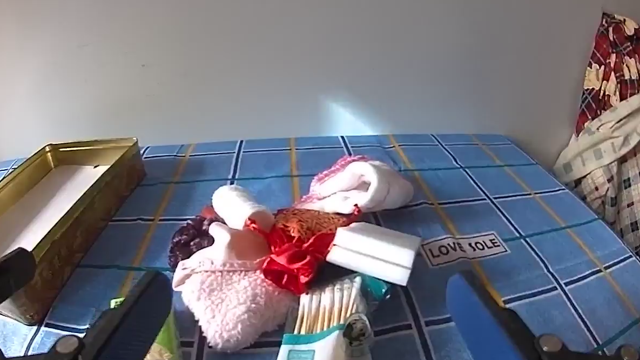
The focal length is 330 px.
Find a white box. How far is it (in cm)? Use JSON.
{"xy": [372, 253], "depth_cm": 21.3}
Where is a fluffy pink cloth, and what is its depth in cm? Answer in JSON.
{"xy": [231, 307], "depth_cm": 20.1}
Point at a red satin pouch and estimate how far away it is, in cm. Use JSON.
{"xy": [296, 258], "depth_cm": 22.2}
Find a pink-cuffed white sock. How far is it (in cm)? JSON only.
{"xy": [372, 182], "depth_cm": 28.1}
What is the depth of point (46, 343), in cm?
17.9
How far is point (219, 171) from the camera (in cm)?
42.6
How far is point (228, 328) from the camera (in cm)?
19.1
